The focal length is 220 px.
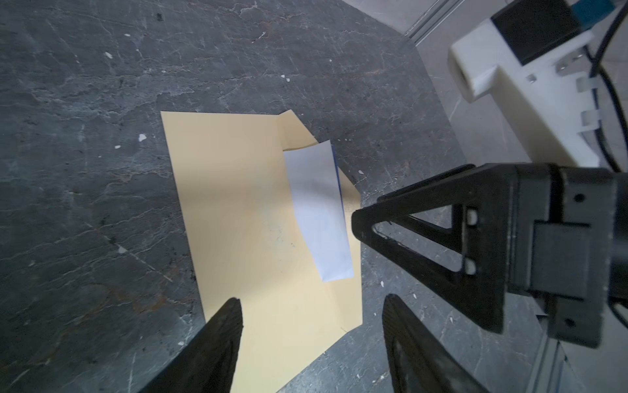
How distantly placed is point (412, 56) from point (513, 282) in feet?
1.999

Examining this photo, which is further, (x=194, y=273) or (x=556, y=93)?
(x=194, y=273)

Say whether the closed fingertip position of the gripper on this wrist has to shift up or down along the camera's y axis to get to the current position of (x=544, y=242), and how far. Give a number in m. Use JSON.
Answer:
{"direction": "up", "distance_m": 0.030}

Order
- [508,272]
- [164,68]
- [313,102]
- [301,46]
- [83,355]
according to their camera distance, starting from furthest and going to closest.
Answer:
[301,46], [313,102], [164,68], [83,355], [508,272]

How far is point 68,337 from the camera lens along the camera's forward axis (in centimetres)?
11.8

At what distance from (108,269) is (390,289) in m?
0.258

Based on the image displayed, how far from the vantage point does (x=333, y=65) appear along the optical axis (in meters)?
0.344

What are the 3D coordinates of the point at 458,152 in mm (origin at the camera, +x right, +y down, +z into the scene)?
(339, -73, 515)

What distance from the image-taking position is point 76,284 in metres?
0.126

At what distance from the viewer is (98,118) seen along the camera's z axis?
15.7 centimetres

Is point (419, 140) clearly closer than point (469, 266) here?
No

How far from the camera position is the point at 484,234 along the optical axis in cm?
9.3

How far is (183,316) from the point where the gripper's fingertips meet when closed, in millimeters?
106

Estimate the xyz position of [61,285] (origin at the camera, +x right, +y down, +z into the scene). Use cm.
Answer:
(-14.1, 5.2, 12.3)

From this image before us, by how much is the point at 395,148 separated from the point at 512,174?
0.291 meters

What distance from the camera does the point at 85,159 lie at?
146 mm

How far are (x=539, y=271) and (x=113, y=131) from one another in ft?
0.833

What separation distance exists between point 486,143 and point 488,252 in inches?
23.17

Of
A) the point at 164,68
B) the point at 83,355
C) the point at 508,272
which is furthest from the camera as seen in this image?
the point at 164,68

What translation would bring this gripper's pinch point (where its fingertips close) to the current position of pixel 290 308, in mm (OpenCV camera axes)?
(-19, 46, 93)

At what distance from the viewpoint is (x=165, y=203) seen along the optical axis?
162 mm

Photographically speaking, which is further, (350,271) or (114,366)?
(350,271)

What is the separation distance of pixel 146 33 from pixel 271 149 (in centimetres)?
14.4

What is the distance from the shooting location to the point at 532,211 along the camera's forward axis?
3.32 inches

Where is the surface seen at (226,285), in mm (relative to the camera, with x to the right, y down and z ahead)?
(-66, 70, 166)

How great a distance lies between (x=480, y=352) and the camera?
31.4cm

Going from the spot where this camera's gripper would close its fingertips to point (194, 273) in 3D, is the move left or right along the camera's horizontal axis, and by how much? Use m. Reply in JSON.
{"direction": "left", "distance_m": 0.085}
